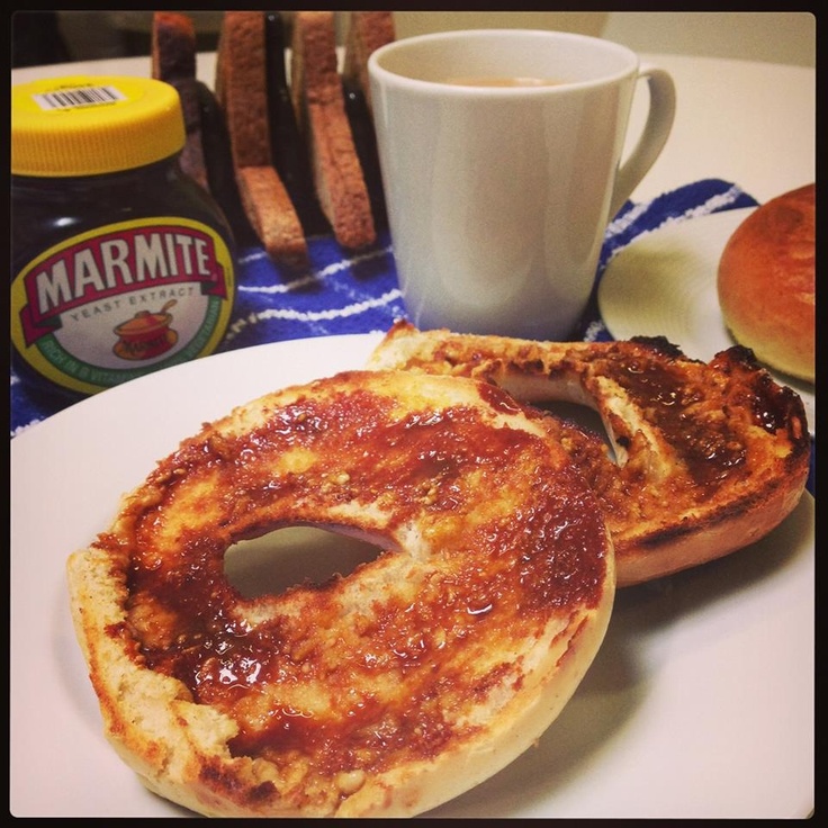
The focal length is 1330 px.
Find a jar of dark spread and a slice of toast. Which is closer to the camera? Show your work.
Jar of dark spread: pixel (110, 235), depth: about 38.8 cm
Slice of toast: pixel (255, 135), depth: about 48.7 cm
Depths: 38.8 < 48.7
Closer: jar of dark spread
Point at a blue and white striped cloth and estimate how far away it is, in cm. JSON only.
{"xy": [376, 286], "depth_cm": 46.9}
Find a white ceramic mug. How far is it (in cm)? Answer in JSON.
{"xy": [507, 171], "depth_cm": 40.2}
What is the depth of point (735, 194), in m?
0.479
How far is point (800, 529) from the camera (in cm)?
35.3
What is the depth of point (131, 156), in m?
0.385
